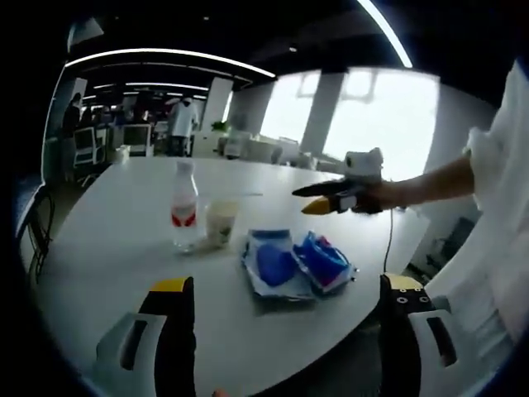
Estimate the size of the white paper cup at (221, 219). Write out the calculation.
Physical span: about 9.8 cm
Edge pixels: (221, 201), (221, 246)
Apparent span = 246 - 201 = 45 px
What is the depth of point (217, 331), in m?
0.186
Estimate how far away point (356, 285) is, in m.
0.343
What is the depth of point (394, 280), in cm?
8.8
